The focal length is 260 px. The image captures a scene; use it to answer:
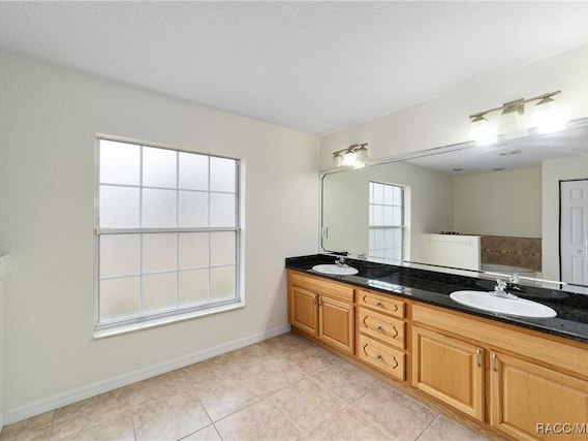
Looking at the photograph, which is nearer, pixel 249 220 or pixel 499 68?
pixel 499 68

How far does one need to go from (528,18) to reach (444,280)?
1.79 meters

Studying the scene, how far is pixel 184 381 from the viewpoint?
6.77 feet

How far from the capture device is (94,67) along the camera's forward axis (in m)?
1.75

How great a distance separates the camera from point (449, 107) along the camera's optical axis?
85.7 inches

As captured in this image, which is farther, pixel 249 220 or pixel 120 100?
pixel 249 220

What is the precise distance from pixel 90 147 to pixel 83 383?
1.75m

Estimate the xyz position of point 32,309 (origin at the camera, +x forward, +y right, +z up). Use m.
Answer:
(1.65, -1.77, -0.60)

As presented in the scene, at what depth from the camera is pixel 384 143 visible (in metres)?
2.63

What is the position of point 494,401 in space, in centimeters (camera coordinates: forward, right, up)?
(155, 116, -105)

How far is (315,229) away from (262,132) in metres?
1.34

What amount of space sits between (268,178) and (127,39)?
1638 mm

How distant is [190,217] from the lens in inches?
95.6

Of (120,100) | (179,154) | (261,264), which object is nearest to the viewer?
(120,100)

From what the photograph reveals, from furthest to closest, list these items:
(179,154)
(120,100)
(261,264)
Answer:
(261,264) > (179,154) > (120,100)

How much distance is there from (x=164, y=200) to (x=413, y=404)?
257cm

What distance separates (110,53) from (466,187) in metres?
2.81

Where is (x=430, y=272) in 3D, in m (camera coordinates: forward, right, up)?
(2.35, 1.20, -0.46)

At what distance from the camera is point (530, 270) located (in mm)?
1882

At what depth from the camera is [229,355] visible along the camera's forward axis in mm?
2477

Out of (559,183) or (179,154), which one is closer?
(559,183)

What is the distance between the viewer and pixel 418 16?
4.50 feet

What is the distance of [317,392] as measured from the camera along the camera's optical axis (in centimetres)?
199
